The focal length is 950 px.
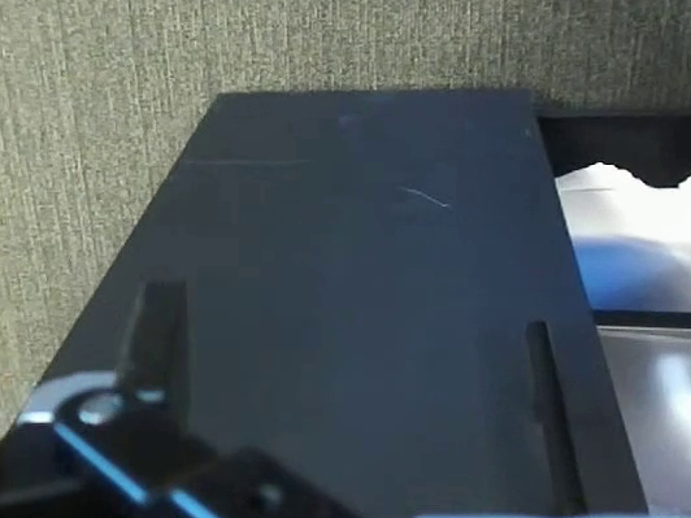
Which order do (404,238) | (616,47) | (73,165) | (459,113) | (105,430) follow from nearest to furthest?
1. (105,430)
2. (404,238)
3. (459,113)
4. (616,47)
5. (73,165)

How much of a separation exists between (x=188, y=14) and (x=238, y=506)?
101.8cm

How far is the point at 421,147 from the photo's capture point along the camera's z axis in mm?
841

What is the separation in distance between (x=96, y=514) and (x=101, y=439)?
1.2cm

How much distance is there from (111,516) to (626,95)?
1.011m

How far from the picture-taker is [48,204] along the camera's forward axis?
1.180 m

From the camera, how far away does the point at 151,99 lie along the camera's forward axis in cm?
110.0

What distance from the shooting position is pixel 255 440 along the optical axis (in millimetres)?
486

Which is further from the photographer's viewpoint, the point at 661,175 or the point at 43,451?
the point at 661,175

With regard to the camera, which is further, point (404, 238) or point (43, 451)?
point (404, 238)

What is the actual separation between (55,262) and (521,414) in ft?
2.830

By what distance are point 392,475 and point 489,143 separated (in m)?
0.445

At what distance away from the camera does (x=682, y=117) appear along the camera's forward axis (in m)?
0.894

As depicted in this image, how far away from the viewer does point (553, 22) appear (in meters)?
1.017

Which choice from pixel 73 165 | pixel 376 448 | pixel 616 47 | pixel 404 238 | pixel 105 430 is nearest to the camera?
pixel 105 430

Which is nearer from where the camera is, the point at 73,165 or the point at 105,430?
the point at 105,430

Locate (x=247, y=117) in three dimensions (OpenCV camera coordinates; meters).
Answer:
(-0.097, -0.140, 0.929)

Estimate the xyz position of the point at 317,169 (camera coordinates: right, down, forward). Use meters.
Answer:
(-0.024, -0.076, 0.801)

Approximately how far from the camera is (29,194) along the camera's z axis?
1175mm

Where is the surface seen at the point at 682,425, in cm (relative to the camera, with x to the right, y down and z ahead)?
(18.7, 9.2, 55.2)

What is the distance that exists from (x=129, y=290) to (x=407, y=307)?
0.184 metres

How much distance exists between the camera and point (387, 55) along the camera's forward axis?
3.444 ft

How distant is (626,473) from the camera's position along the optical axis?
45.1 cm
